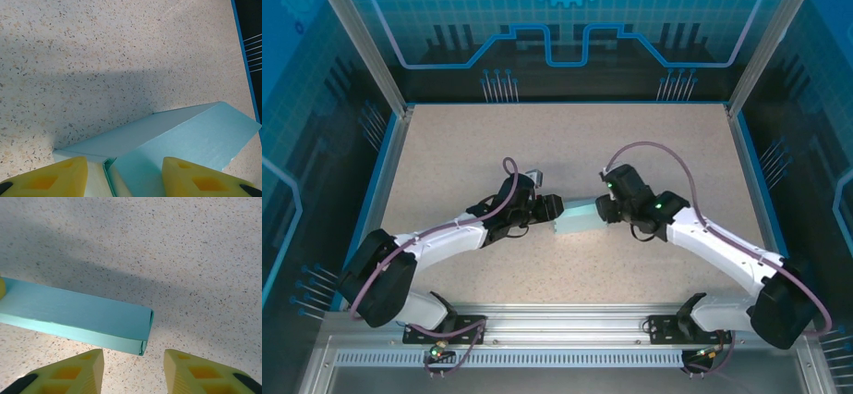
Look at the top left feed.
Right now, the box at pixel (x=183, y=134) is 5.2 cm from the gripper tips.
